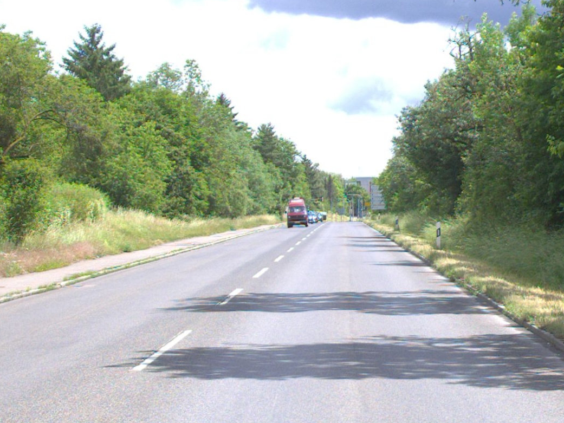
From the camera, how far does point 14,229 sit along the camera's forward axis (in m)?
52.2

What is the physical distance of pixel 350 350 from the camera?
65.3ft

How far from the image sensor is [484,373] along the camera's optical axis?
56.5ft

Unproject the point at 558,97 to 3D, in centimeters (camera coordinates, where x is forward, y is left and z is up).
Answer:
(5002, -749, 308)

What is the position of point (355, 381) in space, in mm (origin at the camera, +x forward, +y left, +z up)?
(16255, -647, -1481)

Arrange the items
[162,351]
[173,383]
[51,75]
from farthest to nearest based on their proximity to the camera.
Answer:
[51,75]
[162,351]
[173,383]

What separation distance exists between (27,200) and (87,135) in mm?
5057

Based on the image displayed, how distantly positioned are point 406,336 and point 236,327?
2.56 metres

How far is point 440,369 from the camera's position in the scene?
17718 mm

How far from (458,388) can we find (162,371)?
10.4 ft

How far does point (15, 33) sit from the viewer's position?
2481 inches

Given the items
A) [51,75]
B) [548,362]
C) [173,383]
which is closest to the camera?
[173,383]

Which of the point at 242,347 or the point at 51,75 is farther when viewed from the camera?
the point at 51,75

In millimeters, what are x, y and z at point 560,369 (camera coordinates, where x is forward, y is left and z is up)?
(17608, -2655, -1493)

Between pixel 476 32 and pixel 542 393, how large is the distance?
201 ft

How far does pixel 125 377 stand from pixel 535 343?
570 cm

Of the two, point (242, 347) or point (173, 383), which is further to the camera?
point (242, 347)

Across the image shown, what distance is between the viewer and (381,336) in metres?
22.4

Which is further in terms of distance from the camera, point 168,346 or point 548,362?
point 168,346

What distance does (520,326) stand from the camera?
2415cm

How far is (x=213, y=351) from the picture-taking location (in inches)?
785

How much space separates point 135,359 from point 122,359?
0.43 ft

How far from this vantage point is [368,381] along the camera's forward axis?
16.2 metres
